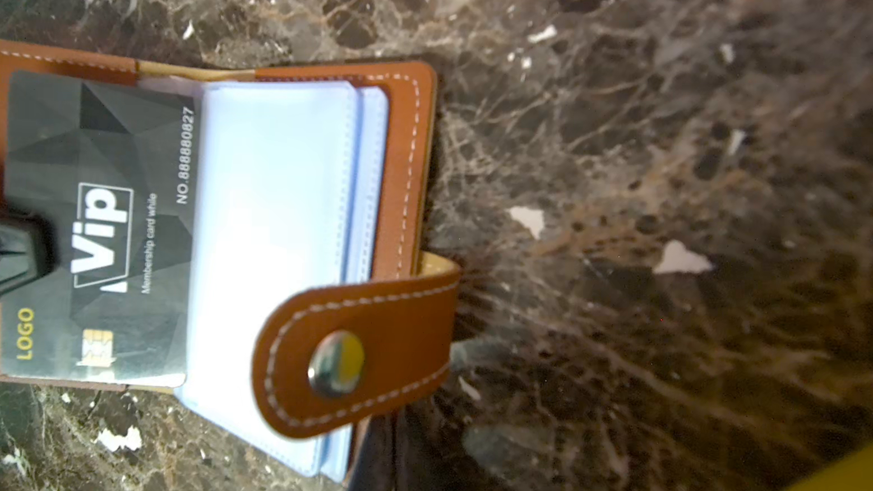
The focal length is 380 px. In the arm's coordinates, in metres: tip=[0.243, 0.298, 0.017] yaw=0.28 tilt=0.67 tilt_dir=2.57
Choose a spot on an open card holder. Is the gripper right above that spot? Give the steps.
Open card holder: at (404, 129)
Where the gripper would land: (395, 422)
Error right in the image ≈ 0.008 m
Error up in the image ≈ 0.070 m
Image right, in the arm's axes = (cos(yaw), sin(yaw)) = (cos(0.28), sin(0.28)) = (0.961, 0.276)
Image up, in the arm's axes = (-sin(yaw), cos(yaw)) = (-0.276, 0.961)
Move = error right × image right + error up × image up = 0.008 × (0.961, 0.276) + 0.070 × (-0.276, 0.961) = (-0.012, 0.069) m
Target = tip + move = (0.243, 0.298) + (-0.012, 0.069) = (0.231, 0.367) m
Length of the move = √((-0.012)² + 0.069²) = 0.070 m
Lined up (within 0.02 m)? 0.070 ≥ 0.02, so no
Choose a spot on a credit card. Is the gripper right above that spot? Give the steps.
Credit card: at (90, 146)
Where the gripper would land: (395, 422)
Error right in the image ≈ -0.084 m
Error up in the image ≈ 0.071 m
Image right, in the arm's axes = (cos(yaw), sin(yaw)) = (cos(0.28), sin(0.28)) = (0.961, 0.276)
Image up, in the arm's axes = (-sin(yaw), cos(yaw)) = (-0.276, 0.961)
Move = error right × image right + error up × image up = -0.084 × (0.961, 0.276) + 0.071 × (-0.276, 0.961) = (-0.100, 0.045) m
Target = tip + move = (0.243, 0.298) + (-0.100, 0.045) = (0.143, 0.343) m
Length of the move = √((-0.100)² + 0.045²) = 0.110 m
Lined up (within 0.02 m)? 0.110 ≥ 0.02, so no
